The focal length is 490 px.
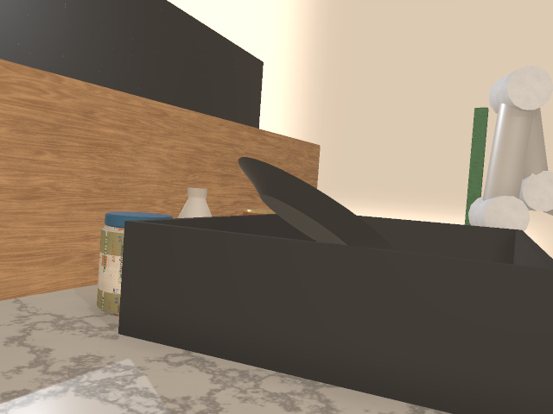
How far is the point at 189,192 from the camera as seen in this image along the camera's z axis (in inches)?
28.84

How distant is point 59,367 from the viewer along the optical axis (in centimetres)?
41.2

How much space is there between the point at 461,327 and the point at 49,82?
31.07 inches

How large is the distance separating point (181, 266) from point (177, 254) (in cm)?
1.3

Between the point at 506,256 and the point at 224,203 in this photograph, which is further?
the point at 224,203

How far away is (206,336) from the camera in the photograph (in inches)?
18.38

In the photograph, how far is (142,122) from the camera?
3.449 ft

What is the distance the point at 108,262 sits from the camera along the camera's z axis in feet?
1.882

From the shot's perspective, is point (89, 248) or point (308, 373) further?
point (89, 248)

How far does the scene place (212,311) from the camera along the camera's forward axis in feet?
1.521

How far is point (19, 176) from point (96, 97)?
0.219m

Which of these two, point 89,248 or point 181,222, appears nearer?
point 181,222

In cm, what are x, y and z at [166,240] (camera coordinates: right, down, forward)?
(-11.0, 3.3, 48.5)

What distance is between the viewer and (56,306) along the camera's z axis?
1.967ft

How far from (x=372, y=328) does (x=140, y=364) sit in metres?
0.207

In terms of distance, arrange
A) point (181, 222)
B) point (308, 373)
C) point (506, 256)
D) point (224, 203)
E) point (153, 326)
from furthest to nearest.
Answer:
1. point (224, 203)
2. point (506, 256)
3. point (181, 222)
4. point (153, 326)
5. point (308, 373)

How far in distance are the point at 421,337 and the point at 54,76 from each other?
77.4cm

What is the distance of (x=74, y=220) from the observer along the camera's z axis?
92.2 cm

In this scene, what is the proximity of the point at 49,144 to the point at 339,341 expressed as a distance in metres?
0.681

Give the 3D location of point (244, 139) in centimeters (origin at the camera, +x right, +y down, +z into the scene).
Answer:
(-9.3, -19.5, 139.8)

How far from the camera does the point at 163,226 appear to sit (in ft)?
1.595

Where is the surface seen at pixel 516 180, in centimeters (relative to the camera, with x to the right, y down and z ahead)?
(46.6, -5.1, 94.2)

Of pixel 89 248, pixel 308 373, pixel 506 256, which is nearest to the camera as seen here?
pixel 308 373
